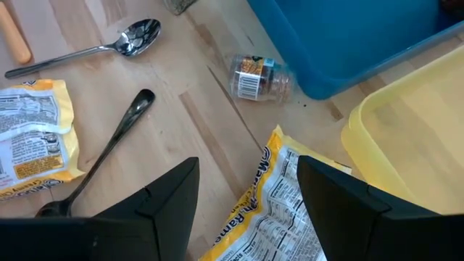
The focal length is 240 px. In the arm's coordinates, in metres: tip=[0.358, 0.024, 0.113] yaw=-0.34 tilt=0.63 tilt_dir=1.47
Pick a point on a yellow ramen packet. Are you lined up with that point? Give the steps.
Yellow ramen packet: at (279, 203)
Spot straight below the gripper: (261, 178)
Gap right in the image ≈ 0.013 m
Gap up in the image ≈ -0.019 m
Image right, in the arm's axes = (cos(yaw), sin(yaw)) = (cos(-0.34), sin(-0.34)) = (0.943, -0.333)
Image up, in the arm's axes = (-sin(yaw), cos(yaw)) = (0.333, 0.943)
Move = gap right · image right + gap up · image up = 0.013 · (0.943, -0.333) + (-0.019) · (0.333, 0.943) = (0.006, -0.022) m
Goal = tip + move = (0.358, 0.024) + (0.006, -0.022) = (0.364, 0.002) m
Distance to move = √(0.006² + (-0.022)²) = 0.023 m
Lined up (within 0.02 m)? 0.023 ≥ 0.02, so no
